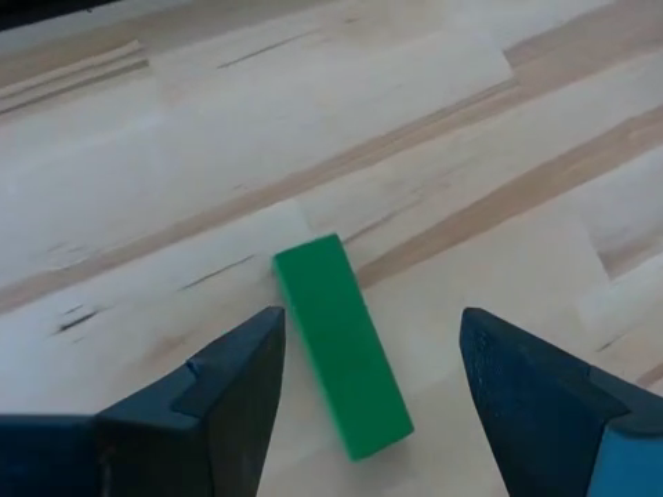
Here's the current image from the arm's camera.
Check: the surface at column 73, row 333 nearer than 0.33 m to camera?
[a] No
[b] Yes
b

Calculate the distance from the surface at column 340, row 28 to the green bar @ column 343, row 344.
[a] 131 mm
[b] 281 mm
a

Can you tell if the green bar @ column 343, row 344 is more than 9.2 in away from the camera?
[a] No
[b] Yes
a

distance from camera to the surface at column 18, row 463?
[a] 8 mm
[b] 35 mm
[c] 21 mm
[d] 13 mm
b

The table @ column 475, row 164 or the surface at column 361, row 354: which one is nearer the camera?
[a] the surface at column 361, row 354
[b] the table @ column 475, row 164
a

